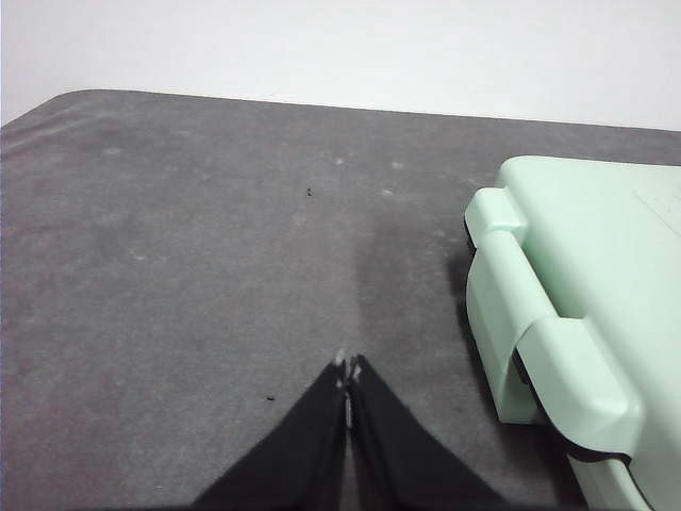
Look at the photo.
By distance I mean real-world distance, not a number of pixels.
Distance from point column 121, row 422 to point column 491, row 258?
20.5 centimeters
Between point column 123, row 212 and point column 183, row 372, which is at greater depth?
point column 123, row 212
Estimate depth: point column 121, row 325.
29.2 centimeters
Compare point column 663, row 105 with point column 491, row 258: which one is closer to the camera?
point column 491, row 258
What distance separates point column 663, row 105 from point column 183, row 372?
74.9 centimeters
What distance separates point column 500, row 244 from the camera?
26.3 centimeters
What's the camera depth reading for point column 121, row 422?
23.7 centimeters
